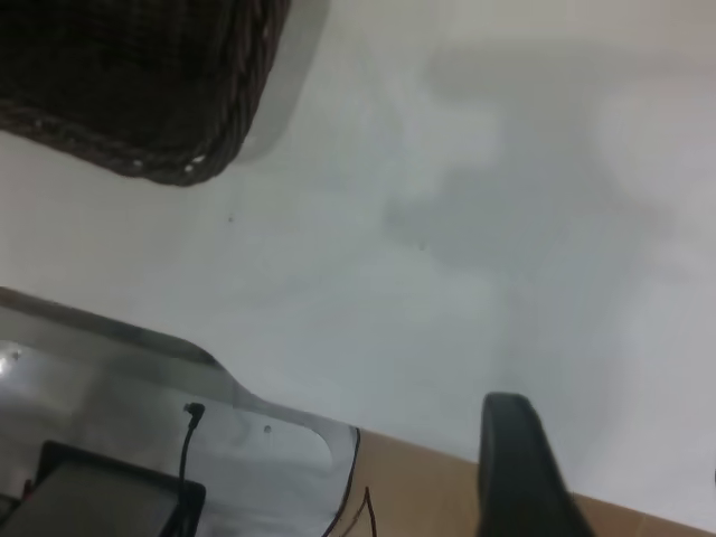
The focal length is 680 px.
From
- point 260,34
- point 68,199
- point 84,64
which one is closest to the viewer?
point 260,34

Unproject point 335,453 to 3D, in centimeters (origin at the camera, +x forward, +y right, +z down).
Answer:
(81.3, -2.0, 21.4)

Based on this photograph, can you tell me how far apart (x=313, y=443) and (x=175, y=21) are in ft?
1.776

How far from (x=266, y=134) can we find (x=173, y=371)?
1.548 feet

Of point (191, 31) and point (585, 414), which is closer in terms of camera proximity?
point (191, 31)

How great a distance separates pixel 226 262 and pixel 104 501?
0.452 meters

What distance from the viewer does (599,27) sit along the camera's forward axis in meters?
0.372

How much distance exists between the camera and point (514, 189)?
15.63 inches

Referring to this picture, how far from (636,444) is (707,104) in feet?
0.683

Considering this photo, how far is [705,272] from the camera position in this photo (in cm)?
40.1

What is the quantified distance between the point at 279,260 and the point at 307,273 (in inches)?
0.75

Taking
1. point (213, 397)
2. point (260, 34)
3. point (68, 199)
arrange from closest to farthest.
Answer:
point (260, 34)
point (68, 199)
point (213, 397)

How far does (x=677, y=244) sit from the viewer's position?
1.306 feet

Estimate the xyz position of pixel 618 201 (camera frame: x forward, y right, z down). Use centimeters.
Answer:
(39.5, 15.3, -4.2)

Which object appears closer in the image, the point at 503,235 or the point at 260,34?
the point at 260,34

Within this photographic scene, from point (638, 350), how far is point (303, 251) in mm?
212

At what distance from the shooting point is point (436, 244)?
408 millimetres

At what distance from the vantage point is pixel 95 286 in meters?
0.431

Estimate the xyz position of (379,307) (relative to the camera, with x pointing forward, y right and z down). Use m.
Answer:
(0.421, 0.017, 0.020)

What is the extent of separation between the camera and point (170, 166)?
1.014 feet

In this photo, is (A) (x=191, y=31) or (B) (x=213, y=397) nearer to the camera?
(A) (x=191, y=31)

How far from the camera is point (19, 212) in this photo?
1.385 ft

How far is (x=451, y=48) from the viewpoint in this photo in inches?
14.98
